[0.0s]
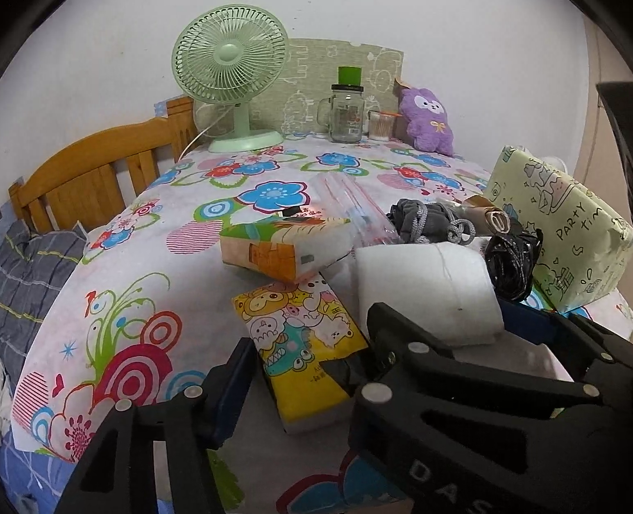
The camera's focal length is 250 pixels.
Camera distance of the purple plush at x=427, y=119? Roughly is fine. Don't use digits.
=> Fifty-two centimetres
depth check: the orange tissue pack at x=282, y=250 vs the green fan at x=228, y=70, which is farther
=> The green fan
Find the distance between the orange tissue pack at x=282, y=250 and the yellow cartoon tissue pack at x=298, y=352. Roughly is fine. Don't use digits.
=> Five centimetres
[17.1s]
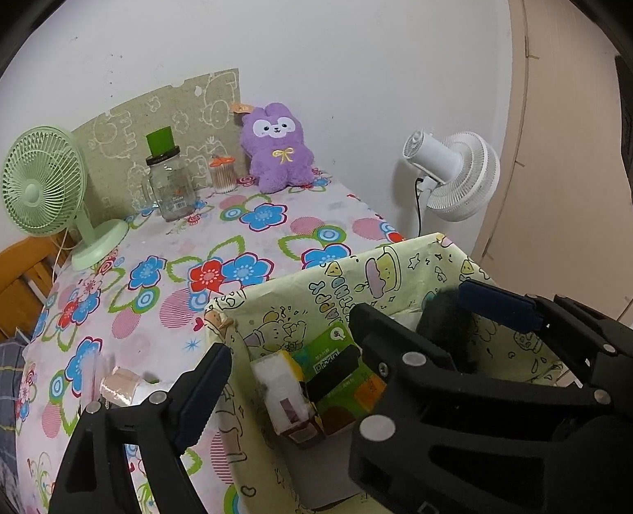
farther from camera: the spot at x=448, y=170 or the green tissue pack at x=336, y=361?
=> The spot at x=448, y=170
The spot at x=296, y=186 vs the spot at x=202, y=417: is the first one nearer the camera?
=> No
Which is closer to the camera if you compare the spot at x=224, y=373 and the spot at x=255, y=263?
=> The spot at x=224, y=373
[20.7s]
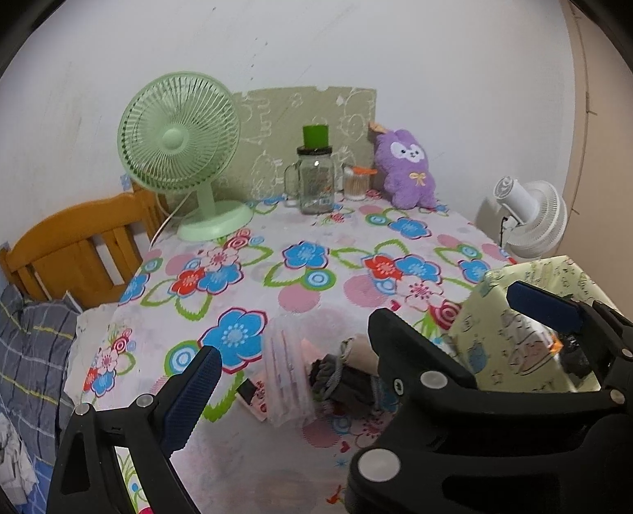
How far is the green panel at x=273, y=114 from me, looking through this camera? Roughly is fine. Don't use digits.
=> Fifty-three centimetres
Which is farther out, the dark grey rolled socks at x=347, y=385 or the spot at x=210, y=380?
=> The dark grey rolled socks at x=347, y=385
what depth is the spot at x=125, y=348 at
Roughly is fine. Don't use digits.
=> Twenty-four centimetres
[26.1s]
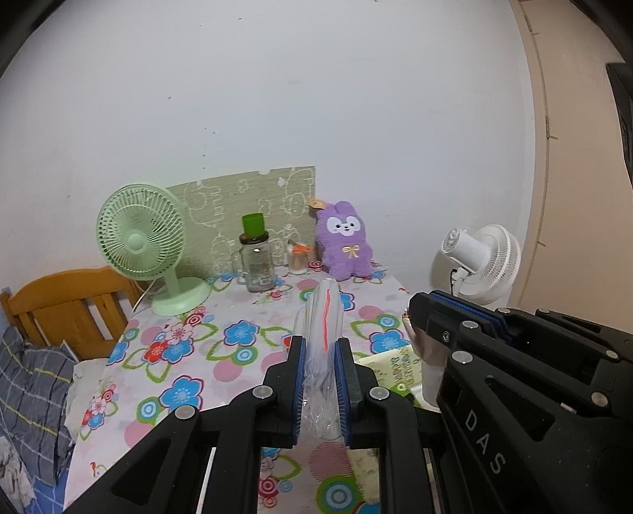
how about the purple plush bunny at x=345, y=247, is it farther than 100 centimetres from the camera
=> No
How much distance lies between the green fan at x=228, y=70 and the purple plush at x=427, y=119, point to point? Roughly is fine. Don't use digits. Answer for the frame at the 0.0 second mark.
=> Forty-seven centimetres
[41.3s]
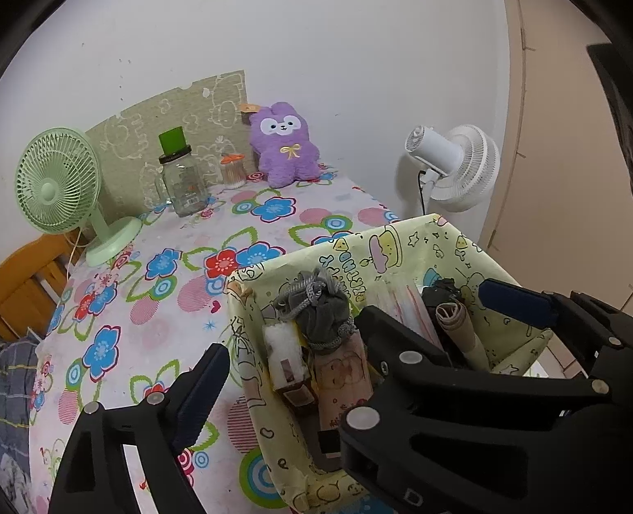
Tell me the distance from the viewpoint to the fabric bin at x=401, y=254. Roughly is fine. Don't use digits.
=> Twenty-two centimetres
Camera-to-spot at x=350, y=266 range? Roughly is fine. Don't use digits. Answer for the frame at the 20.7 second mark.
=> Thirty-seven centimetres
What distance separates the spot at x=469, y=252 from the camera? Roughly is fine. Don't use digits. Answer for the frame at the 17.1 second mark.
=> One hundred twenty-one centimetres
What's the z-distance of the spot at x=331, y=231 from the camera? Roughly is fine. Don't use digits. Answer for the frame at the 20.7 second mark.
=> Forty-six centimetres
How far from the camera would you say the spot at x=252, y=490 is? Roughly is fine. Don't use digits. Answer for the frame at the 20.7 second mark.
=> Thirteen centimetres
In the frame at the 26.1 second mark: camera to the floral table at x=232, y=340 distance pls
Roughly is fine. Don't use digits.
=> Forty-five centimetres
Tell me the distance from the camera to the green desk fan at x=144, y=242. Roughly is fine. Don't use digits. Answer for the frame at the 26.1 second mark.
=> Forty-one centimetres
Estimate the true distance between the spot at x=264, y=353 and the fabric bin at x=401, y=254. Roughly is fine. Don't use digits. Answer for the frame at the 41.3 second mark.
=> Fourteen centimetres
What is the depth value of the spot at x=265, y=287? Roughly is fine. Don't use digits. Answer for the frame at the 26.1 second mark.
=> Sixty-one centimetres
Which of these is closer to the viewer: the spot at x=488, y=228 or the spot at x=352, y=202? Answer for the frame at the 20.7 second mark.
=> The spot at x=352, y=202
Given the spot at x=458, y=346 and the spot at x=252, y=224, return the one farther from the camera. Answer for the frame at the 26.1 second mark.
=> The spot at x=252, y=224
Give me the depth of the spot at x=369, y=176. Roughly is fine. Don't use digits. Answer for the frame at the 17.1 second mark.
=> Seventy-four centimetres
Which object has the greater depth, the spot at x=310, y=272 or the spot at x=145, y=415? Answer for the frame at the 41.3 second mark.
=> The spot at x=310, y=272
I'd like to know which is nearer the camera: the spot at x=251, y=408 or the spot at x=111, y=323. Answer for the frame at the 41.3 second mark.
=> The spot at x=251, y=408
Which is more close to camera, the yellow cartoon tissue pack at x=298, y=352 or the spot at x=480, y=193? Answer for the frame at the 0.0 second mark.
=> The yellow cartoon tissue pack at x=298, y=352
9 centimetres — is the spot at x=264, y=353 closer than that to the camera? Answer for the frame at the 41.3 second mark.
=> No
